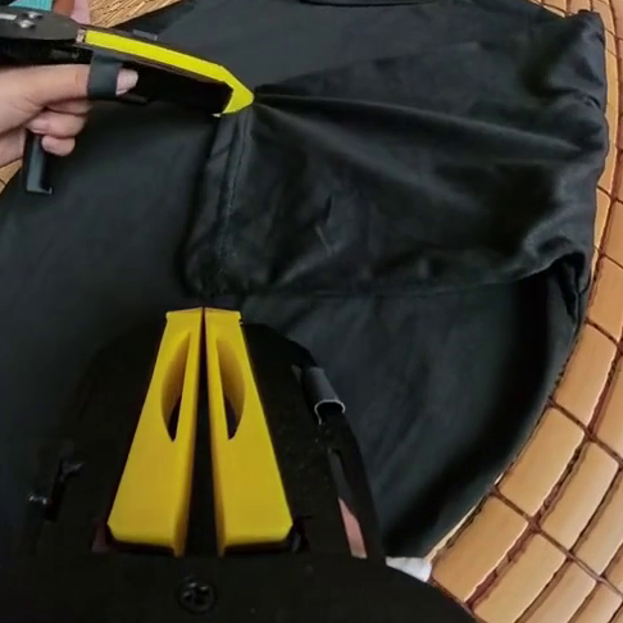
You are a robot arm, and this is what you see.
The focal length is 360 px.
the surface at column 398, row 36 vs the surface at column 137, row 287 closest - the surface at column 137, row 287
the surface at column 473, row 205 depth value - 17.6cm
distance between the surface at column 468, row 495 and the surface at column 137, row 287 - 20.9cm
